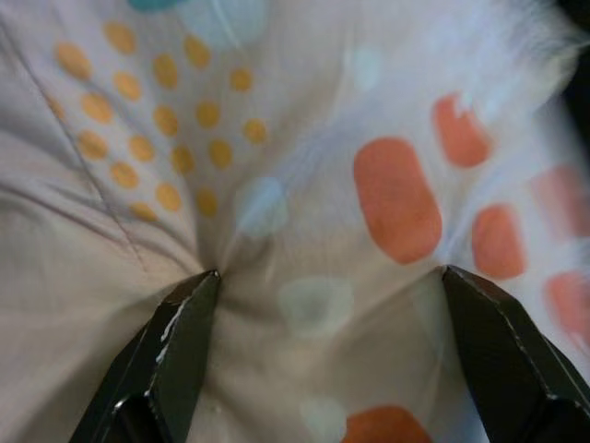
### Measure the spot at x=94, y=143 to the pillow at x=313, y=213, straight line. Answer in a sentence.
The spot at x=94, y=143 and the pillow at x=313, y=213 are 0.058 meters apart.

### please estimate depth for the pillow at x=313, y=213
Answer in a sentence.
Measured from the camera, the pillow at x=313, y=213 is 0.103 meters away.

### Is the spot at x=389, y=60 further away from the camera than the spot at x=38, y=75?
yes

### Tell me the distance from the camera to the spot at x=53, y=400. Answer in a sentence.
Relative to the camera, the spot at x=53, y=400 sits at a depth of 0.083 meters.

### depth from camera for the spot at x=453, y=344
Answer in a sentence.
From the lens, the spot at x=453, y=344 is about 0.103 meters away.

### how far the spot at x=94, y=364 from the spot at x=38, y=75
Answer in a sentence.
The real-world distance between the spot at x=94, y=364 and the spot at x=38, y=75 is approximately 0.068 meters.

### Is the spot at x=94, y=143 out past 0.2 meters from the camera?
no

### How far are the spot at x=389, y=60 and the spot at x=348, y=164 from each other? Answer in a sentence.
The distance of the spot at x=389, y=60 from the spot at x=348, y=164 is about 0.032 meters.

